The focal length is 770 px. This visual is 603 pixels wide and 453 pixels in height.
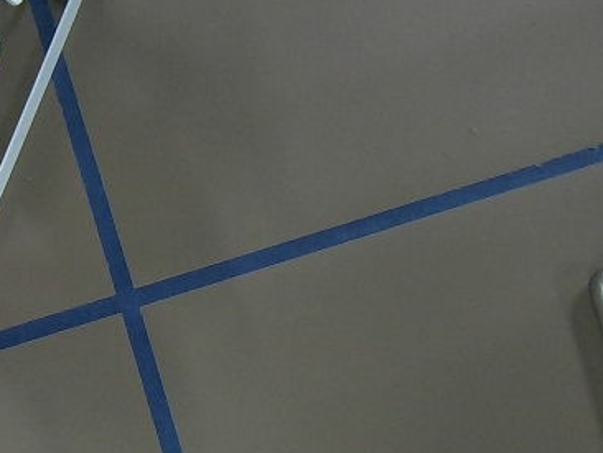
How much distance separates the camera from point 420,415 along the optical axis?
15.82 inches

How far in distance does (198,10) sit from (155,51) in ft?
0.11

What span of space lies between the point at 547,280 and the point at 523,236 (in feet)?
0.09

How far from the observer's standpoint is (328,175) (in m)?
0.42

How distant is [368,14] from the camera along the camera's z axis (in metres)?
0.43

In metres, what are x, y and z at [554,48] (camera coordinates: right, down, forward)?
(0.140, -0.098, 0.436)

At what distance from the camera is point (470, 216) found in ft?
1.38

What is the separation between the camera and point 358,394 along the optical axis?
1.318 feet

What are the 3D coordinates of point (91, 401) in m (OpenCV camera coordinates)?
(-0.110, 0.091, 0.393)

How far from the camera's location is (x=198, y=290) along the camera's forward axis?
405mm

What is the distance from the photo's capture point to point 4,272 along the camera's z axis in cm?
40.0

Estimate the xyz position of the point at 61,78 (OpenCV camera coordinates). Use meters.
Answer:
(-0.131, -0.081, 0.417)

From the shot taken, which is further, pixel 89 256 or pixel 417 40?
pixel 417 40

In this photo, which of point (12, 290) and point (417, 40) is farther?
point (417, 40)

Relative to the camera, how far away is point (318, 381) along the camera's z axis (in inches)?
15.81

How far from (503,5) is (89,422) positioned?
32.0cm

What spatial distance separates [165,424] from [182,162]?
14.0 cm

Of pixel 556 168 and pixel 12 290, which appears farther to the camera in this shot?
pixel 556 168

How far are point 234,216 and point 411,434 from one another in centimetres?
14.8

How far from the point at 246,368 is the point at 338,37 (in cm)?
18.8

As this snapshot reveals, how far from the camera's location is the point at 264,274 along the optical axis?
1.340 ft
